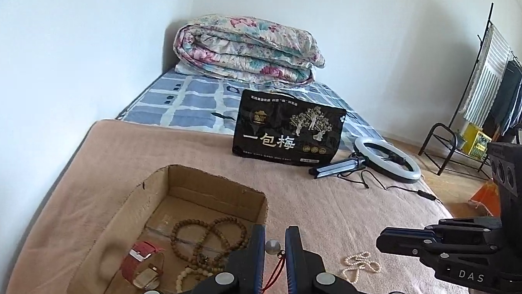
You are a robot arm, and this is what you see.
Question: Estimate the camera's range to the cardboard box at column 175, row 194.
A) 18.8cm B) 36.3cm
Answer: B

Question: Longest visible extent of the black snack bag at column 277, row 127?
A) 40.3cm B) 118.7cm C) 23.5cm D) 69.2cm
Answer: C

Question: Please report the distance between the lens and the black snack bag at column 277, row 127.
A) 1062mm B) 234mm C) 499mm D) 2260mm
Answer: C

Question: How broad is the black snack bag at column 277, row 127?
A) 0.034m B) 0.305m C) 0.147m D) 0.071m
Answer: C

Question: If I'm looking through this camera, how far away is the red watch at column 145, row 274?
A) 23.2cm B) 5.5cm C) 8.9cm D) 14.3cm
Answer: A

